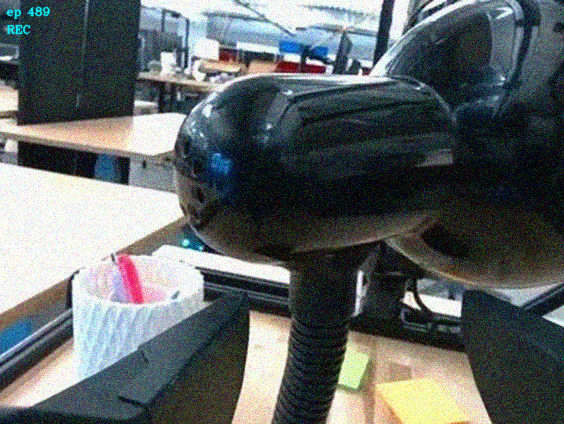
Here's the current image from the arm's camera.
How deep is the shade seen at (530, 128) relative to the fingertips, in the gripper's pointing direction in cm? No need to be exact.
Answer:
~3 centimeters.
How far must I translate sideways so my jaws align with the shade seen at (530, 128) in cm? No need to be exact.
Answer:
Right: 5 centimeters.
